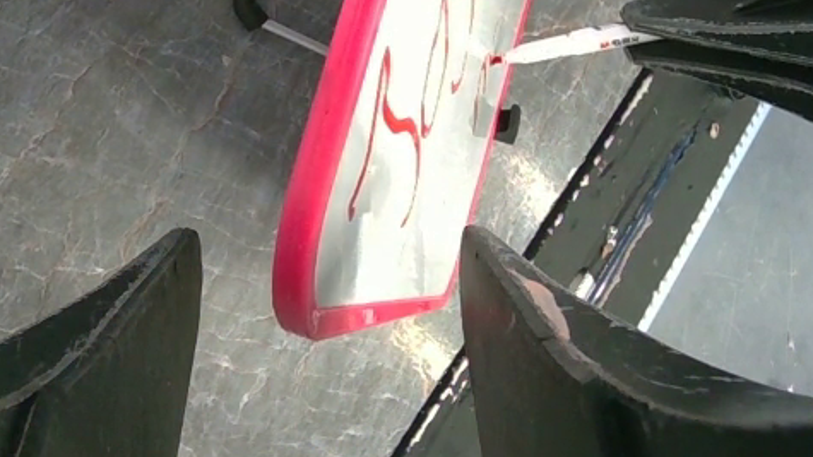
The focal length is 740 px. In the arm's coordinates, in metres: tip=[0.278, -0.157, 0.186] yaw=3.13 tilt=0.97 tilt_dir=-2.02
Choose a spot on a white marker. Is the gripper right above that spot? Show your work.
White marker: at (594, 38)
Going straight down, the gripper lands at: (327, 243)
Offset right in the image ≈ 0.164 m
Offset up in the image ≈ 0.057 m
Image right, in the arm's axes = (cos(yaw), sin(yaw)) = (cos(3.13), sin(3.13)) = (-1.000, 0.012)
Image up, in the arm's axes = (-sin(yaw), cos(yaw)) = (-0.012, -1.000)
Move = offset right × image right + offset up × image up = 0.164 × (-1.000, 0.012) + 0.057 × (-0.012, -1.000) = (-0.165, -0.055) m
Target = tip + move = (0.278, -0.157) + (-0.165, -0.055) = (0.113, -0.212) m
Distance to move = √((-0.165)² + (-0.055)²) = 0.174 m
Lined up (within 0.02 m)? 0.174 ≥ 0.02, so no
